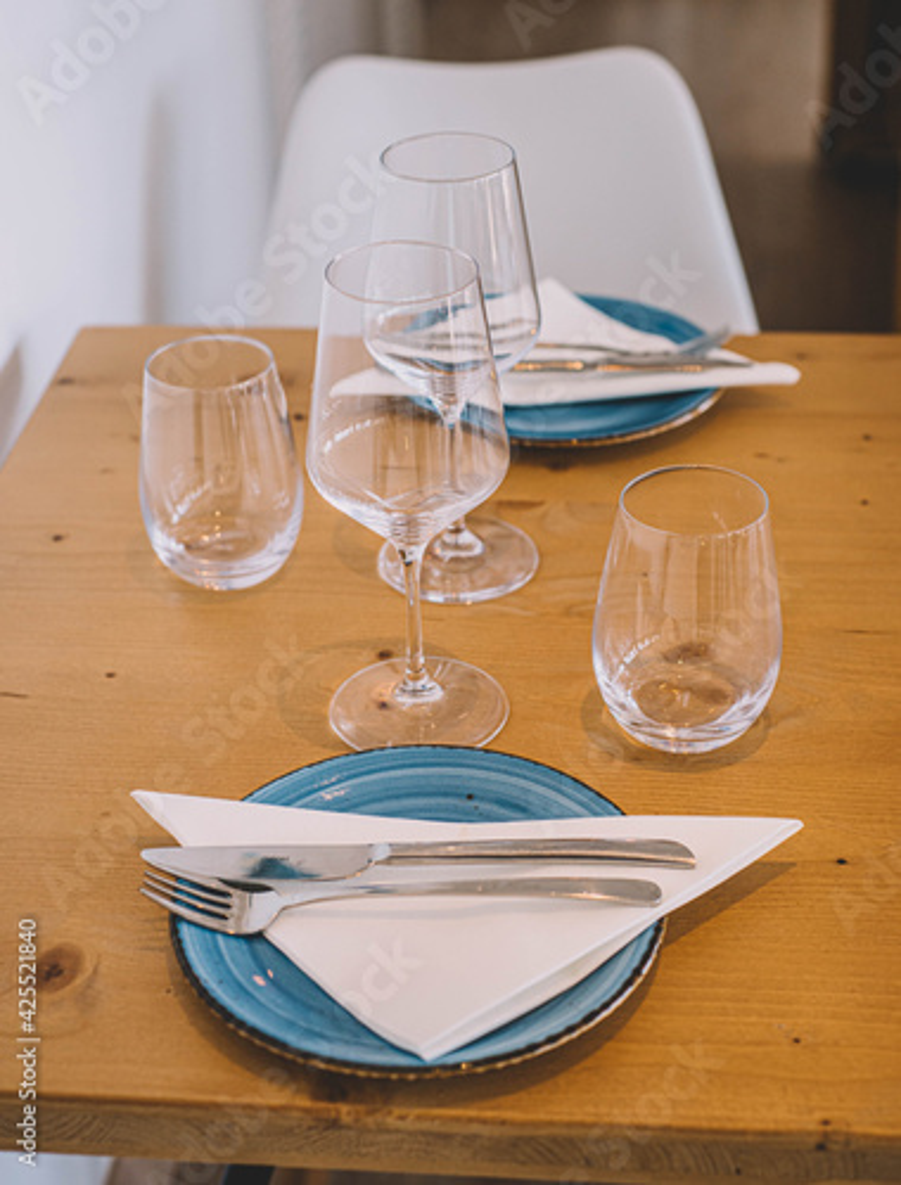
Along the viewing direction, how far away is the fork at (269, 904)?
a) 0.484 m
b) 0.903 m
b
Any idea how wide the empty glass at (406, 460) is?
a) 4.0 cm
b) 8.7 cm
b
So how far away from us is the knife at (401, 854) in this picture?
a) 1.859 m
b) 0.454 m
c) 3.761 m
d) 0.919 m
d
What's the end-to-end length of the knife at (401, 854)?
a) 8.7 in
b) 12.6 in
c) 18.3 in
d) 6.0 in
a
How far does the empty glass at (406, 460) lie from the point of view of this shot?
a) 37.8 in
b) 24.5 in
a
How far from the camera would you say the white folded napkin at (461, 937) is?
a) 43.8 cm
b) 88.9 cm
b
